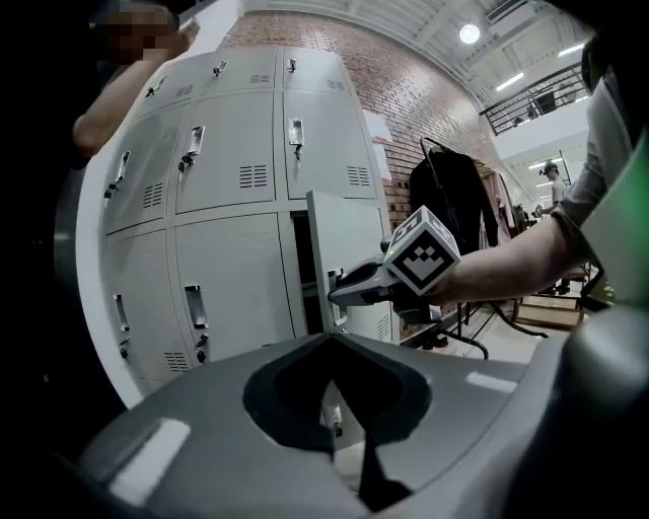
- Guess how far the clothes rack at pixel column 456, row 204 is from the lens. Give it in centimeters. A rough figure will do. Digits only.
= 72
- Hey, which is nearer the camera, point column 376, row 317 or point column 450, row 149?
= point column 376, row 317
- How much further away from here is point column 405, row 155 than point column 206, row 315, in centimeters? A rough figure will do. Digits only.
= 68
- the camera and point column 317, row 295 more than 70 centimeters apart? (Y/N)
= N
